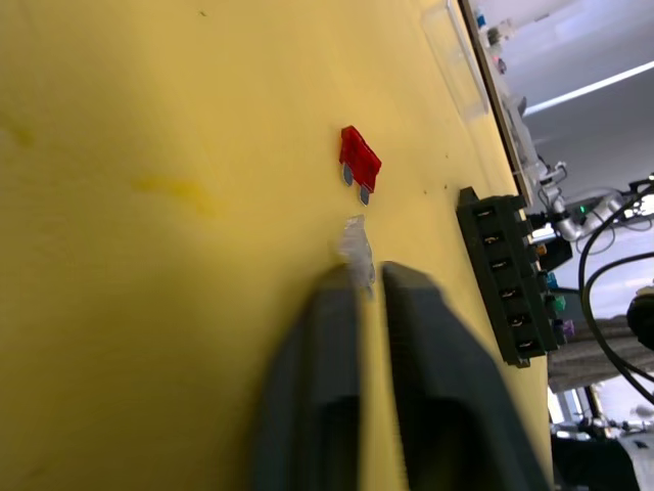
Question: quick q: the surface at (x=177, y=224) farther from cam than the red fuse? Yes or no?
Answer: no

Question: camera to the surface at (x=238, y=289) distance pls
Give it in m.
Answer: 0.073 meters

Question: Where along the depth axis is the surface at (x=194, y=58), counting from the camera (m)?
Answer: 0.081 meters

